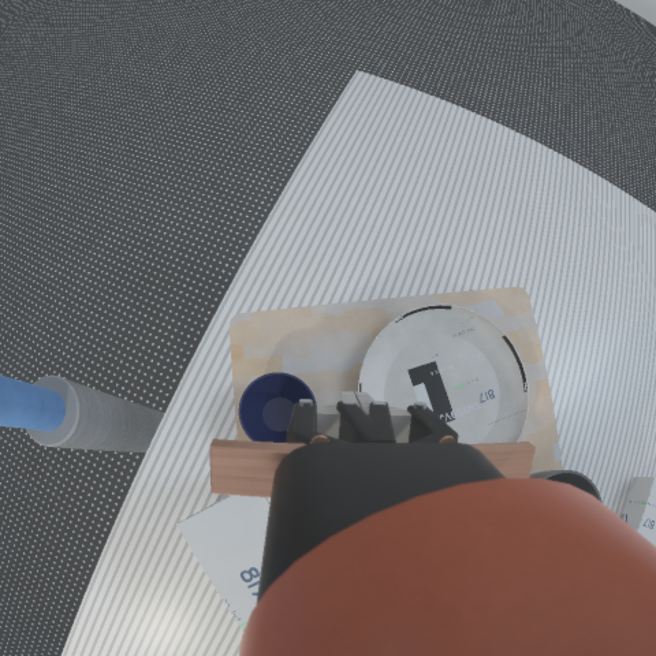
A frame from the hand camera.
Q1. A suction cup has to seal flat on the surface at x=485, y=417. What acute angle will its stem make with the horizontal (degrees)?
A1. 90°

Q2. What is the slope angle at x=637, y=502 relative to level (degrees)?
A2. 90°

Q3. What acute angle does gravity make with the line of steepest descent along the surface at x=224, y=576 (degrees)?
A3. 90°

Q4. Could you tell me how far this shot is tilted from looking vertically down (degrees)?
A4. 17°

